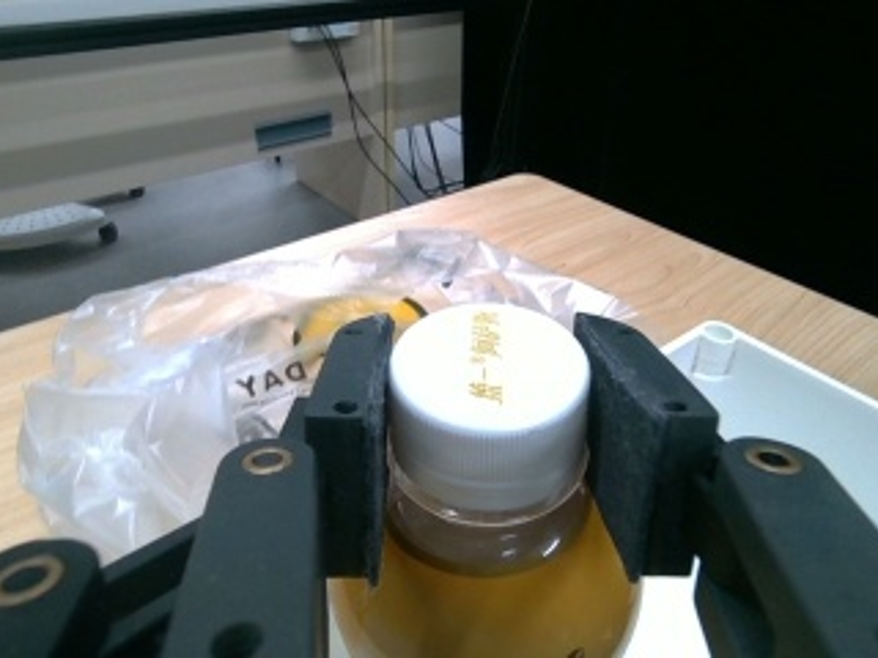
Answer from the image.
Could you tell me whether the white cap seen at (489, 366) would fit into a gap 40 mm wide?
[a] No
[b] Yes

b

